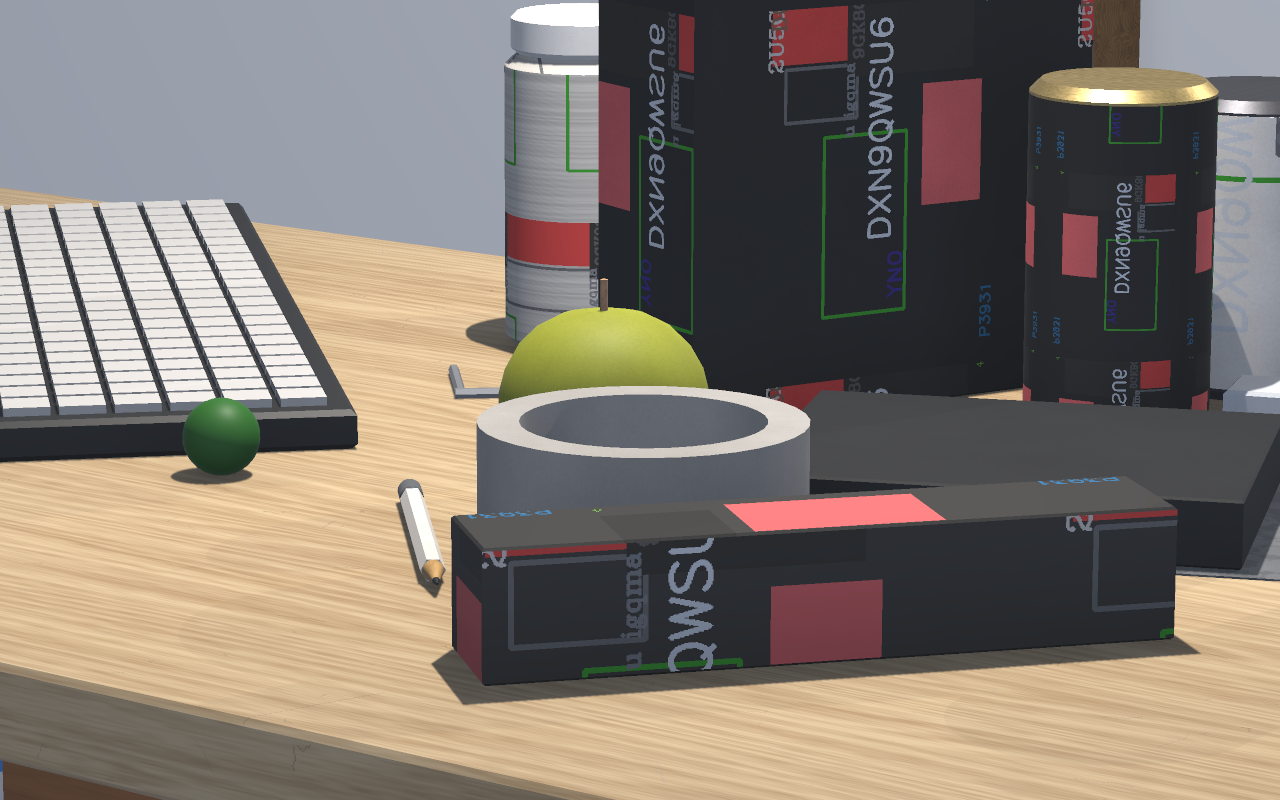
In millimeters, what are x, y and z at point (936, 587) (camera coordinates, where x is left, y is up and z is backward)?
(-85, -54, -1254)

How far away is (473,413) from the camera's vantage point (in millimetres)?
1574

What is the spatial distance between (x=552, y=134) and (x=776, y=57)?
14.0cm

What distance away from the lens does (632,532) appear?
1236mm

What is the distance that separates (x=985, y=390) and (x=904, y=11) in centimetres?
14.7

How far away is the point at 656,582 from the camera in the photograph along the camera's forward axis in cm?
123.2

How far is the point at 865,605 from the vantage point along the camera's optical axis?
1250 millimetres

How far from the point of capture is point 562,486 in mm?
1296

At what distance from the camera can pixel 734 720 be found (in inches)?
47.02

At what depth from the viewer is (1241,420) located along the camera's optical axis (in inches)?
57.46

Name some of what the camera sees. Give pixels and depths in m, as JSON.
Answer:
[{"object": "ball", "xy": [221, 436], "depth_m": 1.463}, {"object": "box", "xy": [810, 579], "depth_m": 1.244}]

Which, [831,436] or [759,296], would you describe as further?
[759,296]

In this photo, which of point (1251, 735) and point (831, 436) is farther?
point (831, 436)

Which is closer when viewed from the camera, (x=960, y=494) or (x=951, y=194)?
(x=960, y=494)

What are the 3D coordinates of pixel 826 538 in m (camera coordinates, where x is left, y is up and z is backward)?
(-0.053, -0.039, -1.242)

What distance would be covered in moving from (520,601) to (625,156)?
1.204 feet

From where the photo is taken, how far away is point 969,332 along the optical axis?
5.239 feet

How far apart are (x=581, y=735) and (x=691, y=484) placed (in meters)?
0.133
